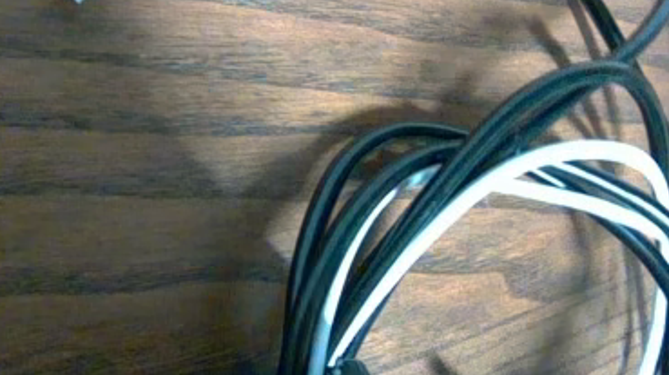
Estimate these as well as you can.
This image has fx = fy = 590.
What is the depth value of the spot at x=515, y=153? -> 11.5cm.
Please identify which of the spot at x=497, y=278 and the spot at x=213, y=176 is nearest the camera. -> The spot at x=213, y=176.
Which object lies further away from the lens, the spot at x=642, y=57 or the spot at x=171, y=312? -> The spot at x=642, y=57.
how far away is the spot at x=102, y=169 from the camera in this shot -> 8.8cm.
